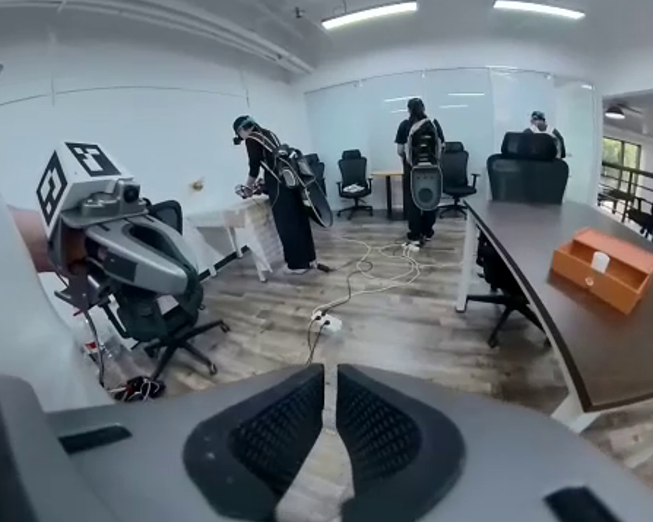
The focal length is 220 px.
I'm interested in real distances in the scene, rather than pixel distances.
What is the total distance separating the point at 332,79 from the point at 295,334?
14.284 ft

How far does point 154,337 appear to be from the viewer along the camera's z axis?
0.99 metres

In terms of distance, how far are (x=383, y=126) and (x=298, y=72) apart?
1.93m

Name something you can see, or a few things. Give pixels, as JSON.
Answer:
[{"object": "box", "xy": [602, 268]}]

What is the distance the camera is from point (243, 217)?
6.055 ft

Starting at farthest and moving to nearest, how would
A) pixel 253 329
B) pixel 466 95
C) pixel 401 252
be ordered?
1. pixel 466 95
2. pixel 401 252
3. pixel 253 329

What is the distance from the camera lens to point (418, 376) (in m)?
1.05

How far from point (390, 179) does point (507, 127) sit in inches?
89.67

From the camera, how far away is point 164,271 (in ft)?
0.52

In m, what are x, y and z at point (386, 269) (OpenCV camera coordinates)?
(0.579, 0.085, 2.097)

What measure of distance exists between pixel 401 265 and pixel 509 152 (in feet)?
4.38

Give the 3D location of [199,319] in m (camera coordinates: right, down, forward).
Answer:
(-1.118, 0.517, 1.756)

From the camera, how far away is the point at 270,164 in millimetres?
1806

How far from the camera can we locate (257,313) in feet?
5.71

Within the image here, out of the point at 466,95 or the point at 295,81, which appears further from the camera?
the point at 295,81

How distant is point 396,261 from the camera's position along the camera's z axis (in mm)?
2216

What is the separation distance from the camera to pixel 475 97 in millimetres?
2776

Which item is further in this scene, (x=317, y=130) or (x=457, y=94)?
(x=317, y=130)
